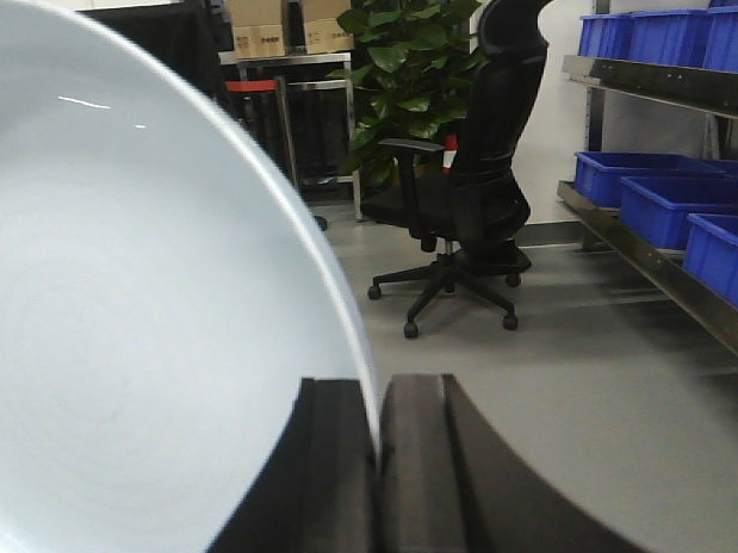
- the depth at the surface at x=484, y=437? Tell me briefly.
- Looks like 9 cm.
- Tell me the distance from the viewpoint to the plate at x=135, y=323. Answer in a sentence.
- That's 17 cm.
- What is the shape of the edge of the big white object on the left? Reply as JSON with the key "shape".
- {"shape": "curved"}
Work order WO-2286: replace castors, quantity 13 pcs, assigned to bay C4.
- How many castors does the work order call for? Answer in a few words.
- 13 pcs
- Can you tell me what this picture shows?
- A large, pale, rounded object close to the camera and dark gripper fingers are in front of a room with a black office chair, a leafy green plant and shelves of blue bins.
- From the surface at x=99, y=286, how far is the surface at x=702, y=414? Tell me briefly.
- About 185 cm, straight-line.
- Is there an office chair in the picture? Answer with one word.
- Yes
